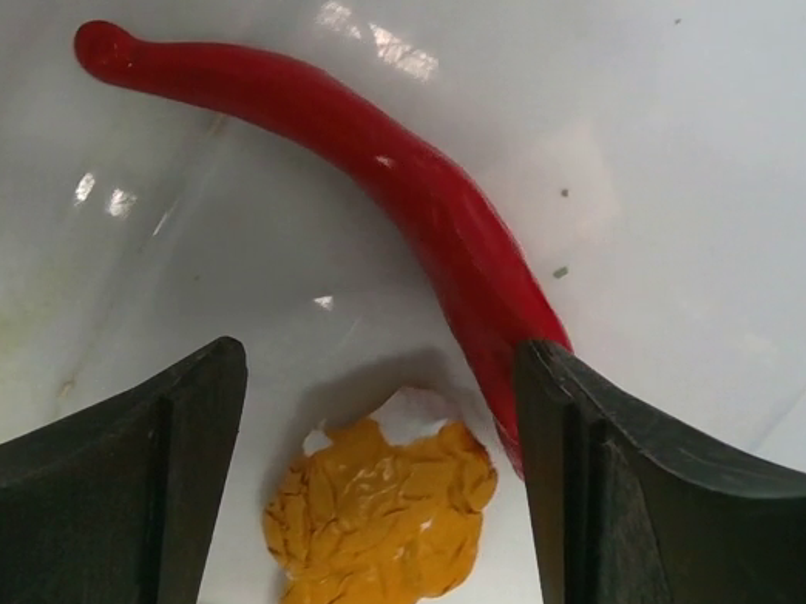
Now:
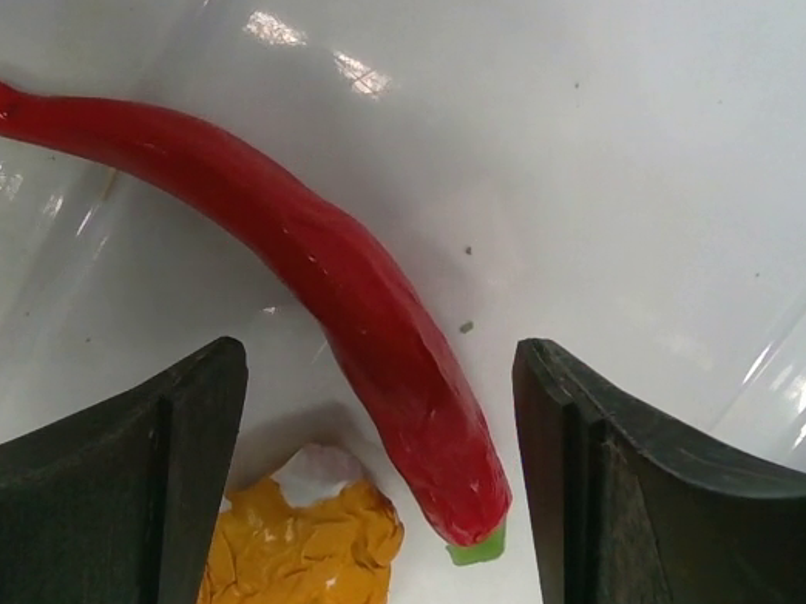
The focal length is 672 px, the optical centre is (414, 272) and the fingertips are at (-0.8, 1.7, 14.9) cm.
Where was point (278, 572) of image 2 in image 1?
[377, 510]
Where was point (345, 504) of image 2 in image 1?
[443, 444]
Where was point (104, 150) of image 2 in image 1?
[217, 98]
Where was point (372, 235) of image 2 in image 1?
[474, 174]
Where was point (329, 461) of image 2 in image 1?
[426, 402]
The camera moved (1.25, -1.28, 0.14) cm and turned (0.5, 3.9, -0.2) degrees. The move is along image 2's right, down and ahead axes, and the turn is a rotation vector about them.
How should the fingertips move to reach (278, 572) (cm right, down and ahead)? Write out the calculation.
Match in image 1: (377, 510)
Lens distortion: small
Without the rotation = (377, 510) rotated by (-0.5, -3.9, 0.2) degrees = (330, 518)
Disparity in y = 518 - 572 = -54 px
Pixels from centre = 518 - 272 = 246 px
Depth = (focal length × move down - pixels from centre × move ahead) / disparity = (672 × (-1.28) - 246 × 0.14) / (-54) = (-860.16 - 34.44) / (-54) = -894.6 / (-54) = 16.6 cm
Right of the camera = (x - centre x) × depth / focal length = (278 - 414) × 16.6 / 672 = -3.4 cm
Down from the camera = (y - centre y) × depth / focal length = (572 - 272) × 16.6 / 672 = 7.4 cm
Offset = (right, down, depth) - fingertips = (-3.4, 7.4, 16.6) - (-0.8, 1.7, 14.9) = (-2.6, 5.7, 1.7) cm
Between the fingers? no
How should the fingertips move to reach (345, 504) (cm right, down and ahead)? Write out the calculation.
Match in image 1: (443, 444)
Lens distortion: small
Without the rotation = (443, 444) rotated by (-0.5, -3.9, 0.2) degrees = (397, 450)
Disparity in y = 450 - 504 = -54 px
Pixels from centre = 450 - 272 = 178 px
Depth = (focal length × move down - pixels from centre × move ahead) / disparity = (672 × (-1.28) - 178 × 0.14) / (-54) = (-860.16 - 24.92) / (-54) = -885.08 / (-54) = 16.4 cm
Right of the camera = (x - centre x) × depth / focal length = (345 - 414) × 16.4 / 672 = -1.7 cm
Down from the camera = (y - centre y) × depth / focal length = (504 - 272) × 16.4 / 672 = 5.7 cm
Offset = (right, down, depth) - fingertips = (-1.7, 5.7, 16.4) - (-0.8, 1.7, 14.9) = (-0.9, 4.0, 1.5) cm
Between the fingers? no
